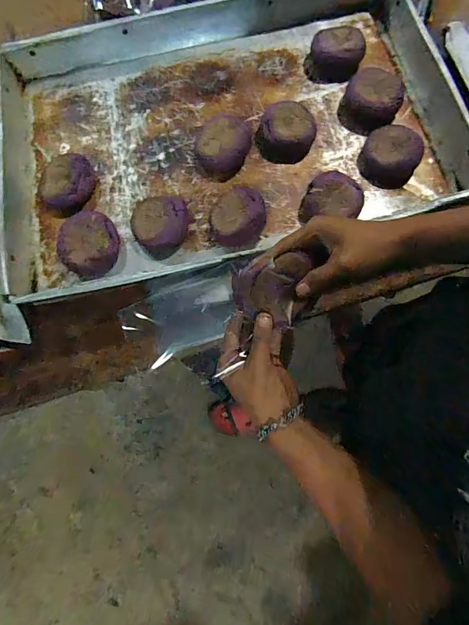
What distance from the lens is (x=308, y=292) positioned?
1.229ft

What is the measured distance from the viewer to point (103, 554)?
122.9cm

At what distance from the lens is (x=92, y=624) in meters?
1.150

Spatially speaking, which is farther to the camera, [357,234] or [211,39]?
[211,39]

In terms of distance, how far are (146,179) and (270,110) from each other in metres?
0.207

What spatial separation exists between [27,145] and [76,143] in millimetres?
77

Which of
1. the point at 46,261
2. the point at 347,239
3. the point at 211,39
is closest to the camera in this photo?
the point at 347,239

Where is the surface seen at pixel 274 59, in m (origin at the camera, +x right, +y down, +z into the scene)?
(0.065, -0.413, 0.556)

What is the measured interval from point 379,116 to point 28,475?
1423 millimetres

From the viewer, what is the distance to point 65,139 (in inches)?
21.15

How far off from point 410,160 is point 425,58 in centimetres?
19.9

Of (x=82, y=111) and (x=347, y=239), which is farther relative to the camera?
(x=82, y=111)

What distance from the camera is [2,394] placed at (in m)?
0.523

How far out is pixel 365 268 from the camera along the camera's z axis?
35.8 cm

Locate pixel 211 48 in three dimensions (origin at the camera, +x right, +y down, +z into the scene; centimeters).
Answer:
(-3.9, -43.9, 56.2)

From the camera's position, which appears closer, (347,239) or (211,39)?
(347,239)

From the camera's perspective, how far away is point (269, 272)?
0.374 metres

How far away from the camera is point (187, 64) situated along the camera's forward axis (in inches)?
22.06

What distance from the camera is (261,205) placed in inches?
18.56

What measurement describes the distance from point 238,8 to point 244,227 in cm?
37.0

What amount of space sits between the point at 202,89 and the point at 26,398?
0.523 metres

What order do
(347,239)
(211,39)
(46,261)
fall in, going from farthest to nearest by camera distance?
(211,39) → (46,261) → (347,239)

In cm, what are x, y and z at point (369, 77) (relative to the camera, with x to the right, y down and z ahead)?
(19.9, -35.0, 51.1)
